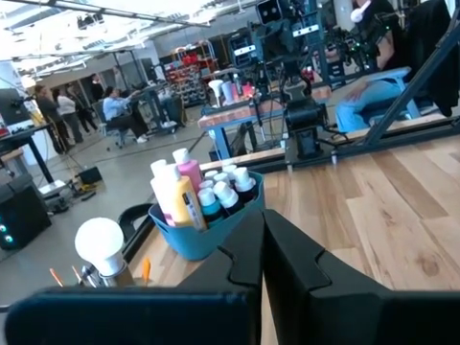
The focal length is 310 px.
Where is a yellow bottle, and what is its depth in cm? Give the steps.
Pixel: (177, 191)
Endpoints: (168, 164), (189, 225)
Span in pixels = √((189 − 168)² + (225 − 164)²) = 65 px
Actual span ≈ 10.4 cm
Depth = focal length × actual span ÷ span in pixels = 310 × 10.4 ÷ 65 = 49.6 cm
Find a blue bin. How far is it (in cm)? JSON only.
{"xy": [195, 243], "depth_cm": 50.4}
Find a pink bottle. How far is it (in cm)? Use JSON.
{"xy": [188, 164], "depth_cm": 56.2}
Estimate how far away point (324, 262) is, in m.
0.068
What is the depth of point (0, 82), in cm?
439.5
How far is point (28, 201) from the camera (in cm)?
329.7
